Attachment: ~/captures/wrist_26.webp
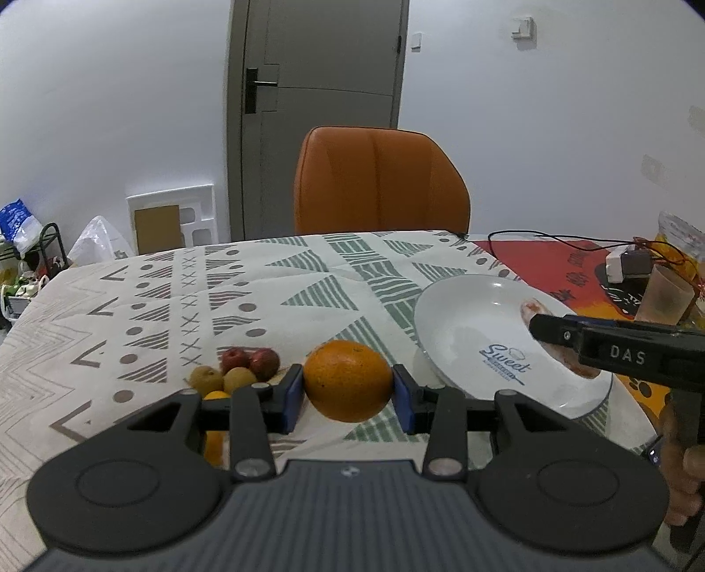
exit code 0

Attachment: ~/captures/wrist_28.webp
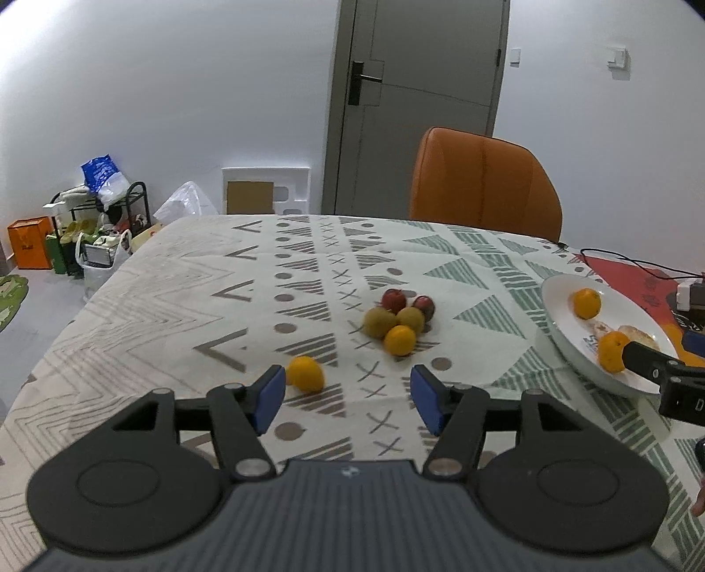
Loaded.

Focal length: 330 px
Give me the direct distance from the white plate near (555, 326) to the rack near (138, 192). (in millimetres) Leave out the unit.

1931

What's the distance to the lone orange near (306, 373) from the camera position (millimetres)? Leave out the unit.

221

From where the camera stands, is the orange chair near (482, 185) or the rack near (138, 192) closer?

orange chair

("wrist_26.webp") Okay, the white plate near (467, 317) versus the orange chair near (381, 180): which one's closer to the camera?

white plate

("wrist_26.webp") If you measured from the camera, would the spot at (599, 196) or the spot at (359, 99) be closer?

spot at (599, 196)

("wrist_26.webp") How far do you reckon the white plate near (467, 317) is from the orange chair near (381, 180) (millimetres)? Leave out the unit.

548

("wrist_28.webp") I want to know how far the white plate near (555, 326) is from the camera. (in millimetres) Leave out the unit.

258

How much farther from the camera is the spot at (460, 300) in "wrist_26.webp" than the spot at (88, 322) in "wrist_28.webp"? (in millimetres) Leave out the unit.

93

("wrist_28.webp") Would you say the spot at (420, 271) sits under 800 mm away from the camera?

yes

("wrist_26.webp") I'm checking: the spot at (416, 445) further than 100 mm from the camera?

yes

